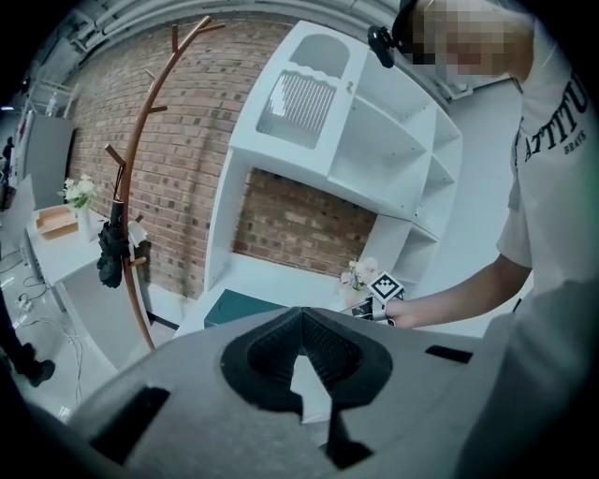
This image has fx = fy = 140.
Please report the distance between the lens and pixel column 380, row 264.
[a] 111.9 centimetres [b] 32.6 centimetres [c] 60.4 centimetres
[c] 60.4 centimetres
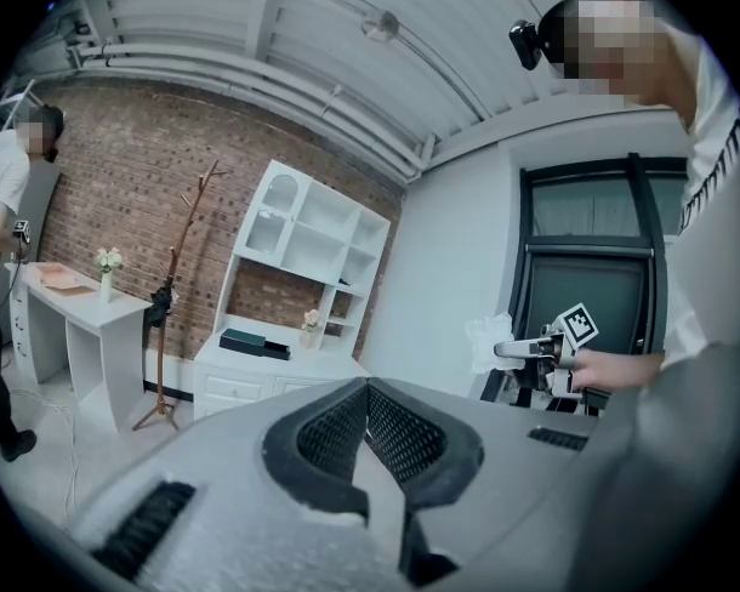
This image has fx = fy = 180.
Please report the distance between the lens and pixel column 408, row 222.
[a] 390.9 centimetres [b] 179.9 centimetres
[b] 179.9 centimetres
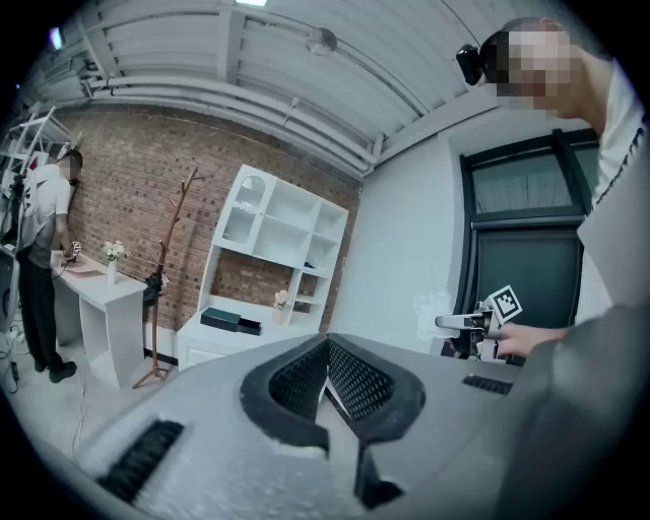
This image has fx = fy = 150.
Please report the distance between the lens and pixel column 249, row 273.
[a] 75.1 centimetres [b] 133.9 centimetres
[b] 133.9 centimetres
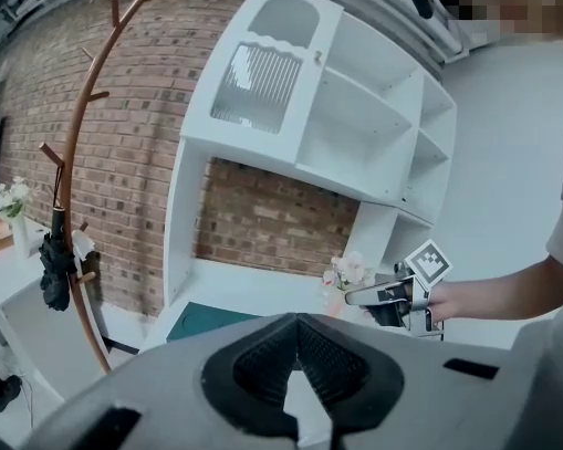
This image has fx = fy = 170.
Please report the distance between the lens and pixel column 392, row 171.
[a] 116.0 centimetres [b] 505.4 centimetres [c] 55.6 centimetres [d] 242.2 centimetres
[c] 55.6 centimetres
